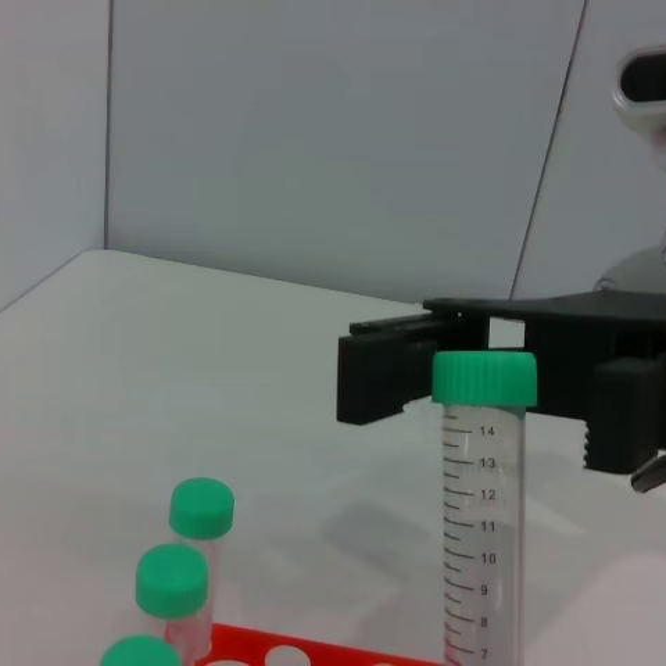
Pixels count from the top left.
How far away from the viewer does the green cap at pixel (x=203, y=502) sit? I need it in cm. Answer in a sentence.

It's 27.1 cm away.

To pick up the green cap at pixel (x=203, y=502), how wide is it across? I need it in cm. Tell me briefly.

About 2.0 cm across.

